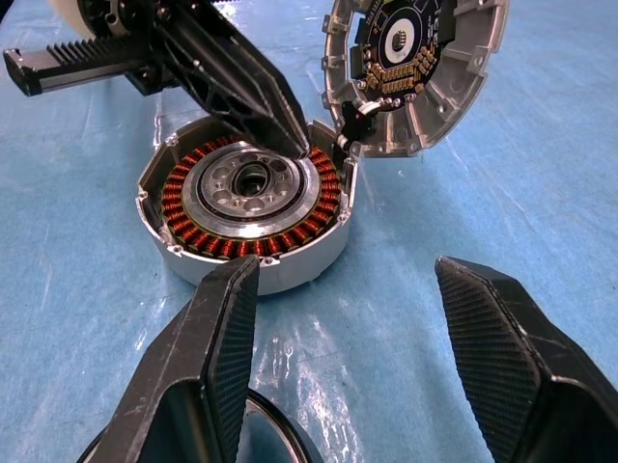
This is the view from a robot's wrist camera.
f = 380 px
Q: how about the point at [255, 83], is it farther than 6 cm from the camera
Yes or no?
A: yes
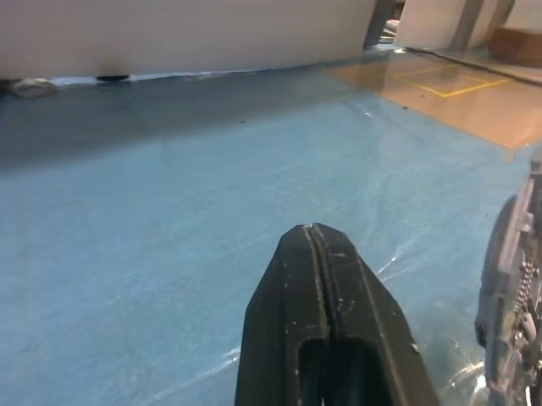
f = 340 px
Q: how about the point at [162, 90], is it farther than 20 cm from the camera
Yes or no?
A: yes
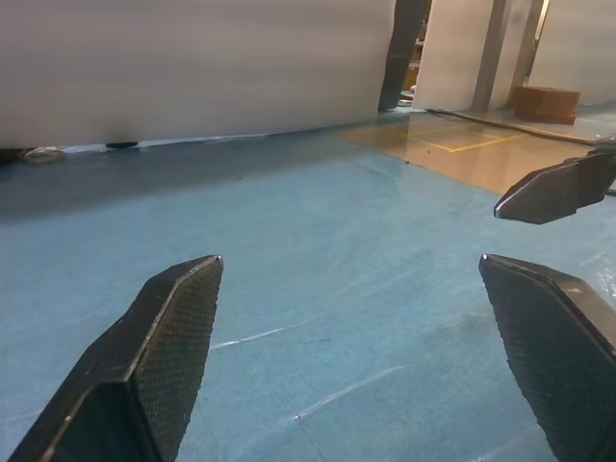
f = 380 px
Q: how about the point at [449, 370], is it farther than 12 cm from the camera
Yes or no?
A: yes
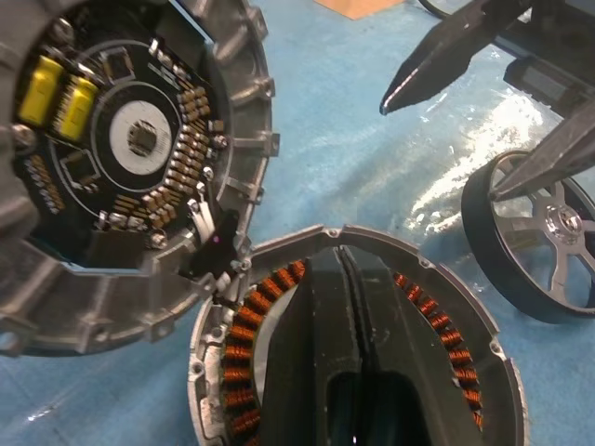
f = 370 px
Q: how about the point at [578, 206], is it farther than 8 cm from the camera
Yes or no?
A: yes
